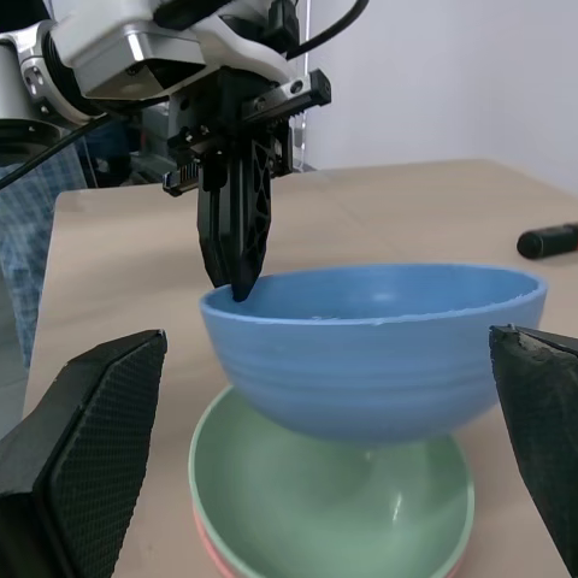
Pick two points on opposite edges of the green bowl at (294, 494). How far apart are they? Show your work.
True span ≈ 12.5 cm
Edges: (188, 471), (469, 534)
Span in pixels = √((469 − 188)² + (534 − 471)²) = 288 px
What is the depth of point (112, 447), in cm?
7.3
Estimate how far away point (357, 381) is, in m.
0.154
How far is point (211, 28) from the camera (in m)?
0.195
